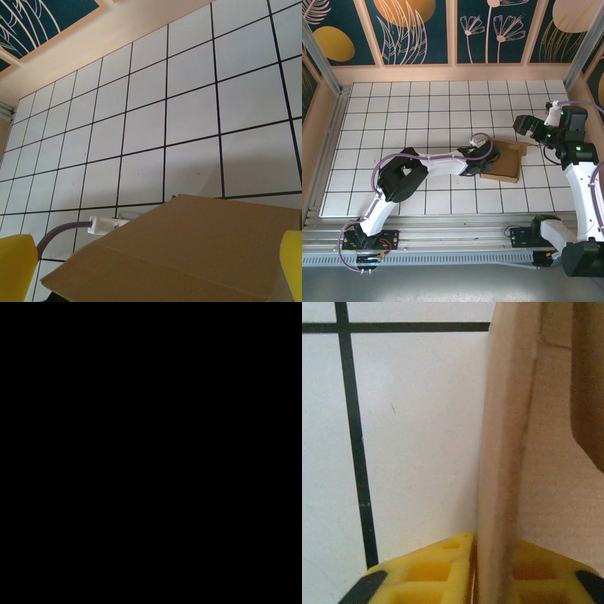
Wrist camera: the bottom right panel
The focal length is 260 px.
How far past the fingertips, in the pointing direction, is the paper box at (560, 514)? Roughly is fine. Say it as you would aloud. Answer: One centimetre
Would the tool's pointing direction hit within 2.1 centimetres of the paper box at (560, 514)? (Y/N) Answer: N
